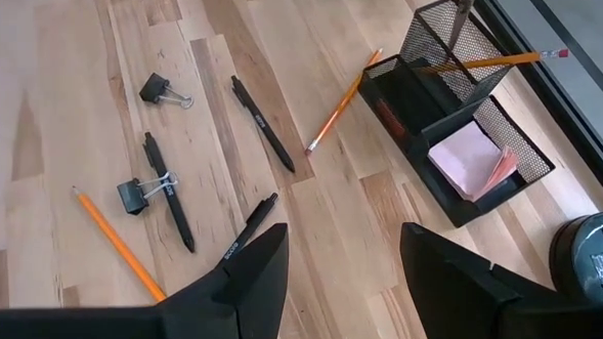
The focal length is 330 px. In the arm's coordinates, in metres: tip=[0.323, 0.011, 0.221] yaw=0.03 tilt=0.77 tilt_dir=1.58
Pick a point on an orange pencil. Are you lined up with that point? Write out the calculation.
Orange pencil: pixel (497, 62)
Spot straight below the gripper: (324, 292)
Offset right in the image ~ 0.158 m
Offset up in the image ~ 0.196 m
Image right, in the arm's axes = (cos(yaw), sin(yaw)) = (cos(0.03), sin(0.03)) = (1.000, 0.030)
Image up, in the arm's axes = (-sin(yaw), cos(yaw)) = (-0.030, 1.000)
Move = offset right * image right + offset up * image up = 0.158 * (1.000, 0.030) + 0.196 * (-0.030, 1.000) = (0.152, 0.201) m
New position = tip + move = (0.323, 0.011) + (0.152, 0.201) = (0.475, 0.212) m
Distance to move = sqrt(0.152**2 + 0.201**2) = 0.252 m
Lined up (within 0.02 m)? 0.252 >= 0.02, so no
